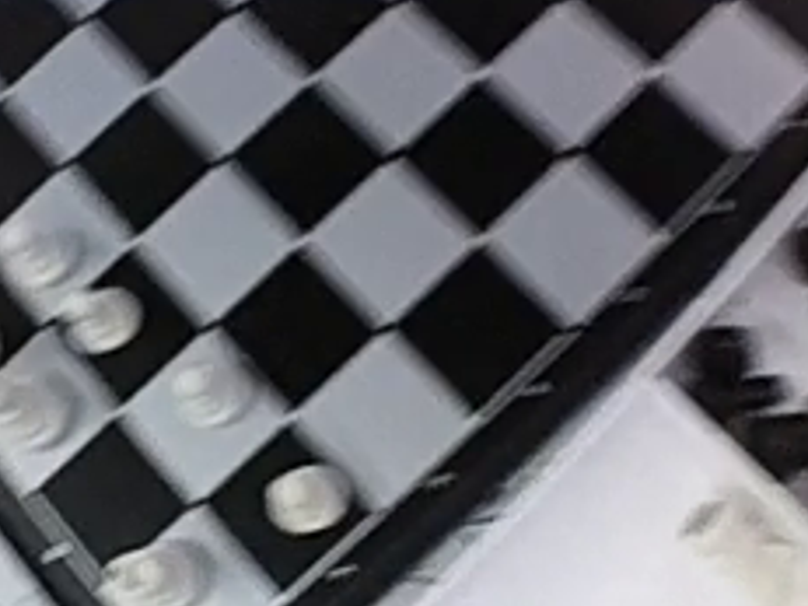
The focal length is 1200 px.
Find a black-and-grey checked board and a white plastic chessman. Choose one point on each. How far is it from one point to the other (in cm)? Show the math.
Black-and-grey checked board: at (404, 47), depth ≈ 30.9 cm
White plastic chessman: at (306, 502), depth ≈ 27.9 cm
Gap across the image ≈ 11.6 cm
Depth gap = 30.9 - 27.9 = 3.0 cm
Distance = √(gap across the image² + depth gap²) = √(11.6² + 3.0²) = 12.0 cm
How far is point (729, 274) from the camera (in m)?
0.270
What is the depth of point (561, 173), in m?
0.291
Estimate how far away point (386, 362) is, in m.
0.288
